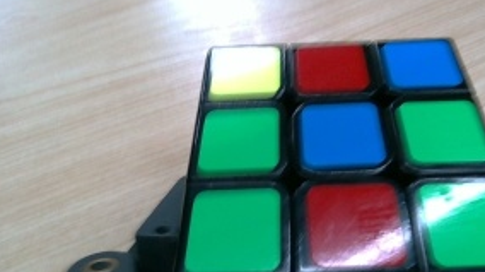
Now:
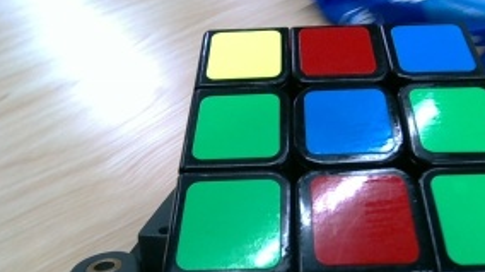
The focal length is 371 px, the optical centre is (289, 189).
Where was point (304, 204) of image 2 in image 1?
moved
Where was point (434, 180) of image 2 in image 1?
moved
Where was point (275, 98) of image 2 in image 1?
moved
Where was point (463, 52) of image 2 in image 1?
moved
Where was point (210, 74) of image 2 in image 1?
moved
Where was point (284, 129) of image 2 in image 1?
moved
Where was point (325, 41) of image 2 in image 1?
moved
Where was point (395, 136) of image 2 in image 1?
moved
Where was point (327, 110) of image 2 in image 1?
moved
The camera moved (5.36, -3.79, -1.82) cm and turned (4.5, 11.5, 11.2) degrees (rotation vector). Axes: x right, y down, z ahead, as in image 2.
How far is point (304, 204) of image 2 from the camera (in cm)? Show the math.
In image 1: it moved, so can't triangulate
Estimated depth ≈ 6.5 cm
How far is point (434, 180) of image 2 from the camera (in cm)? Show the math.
In image 1: it moved, so can't triangulate
Estimated depth ≈ 6.6 cm
